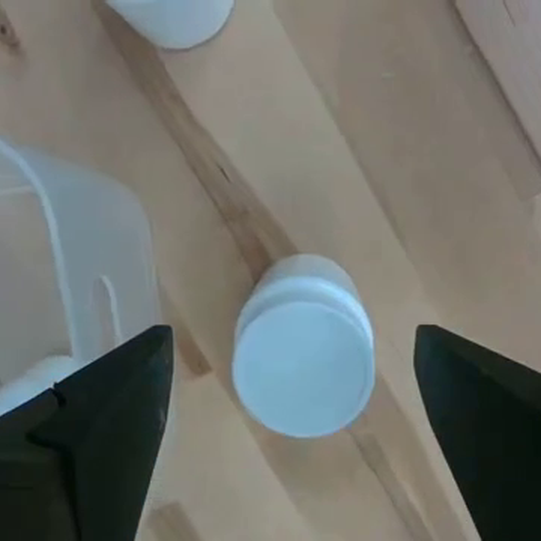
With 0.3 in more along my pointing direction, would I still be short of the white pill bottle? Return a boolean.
True
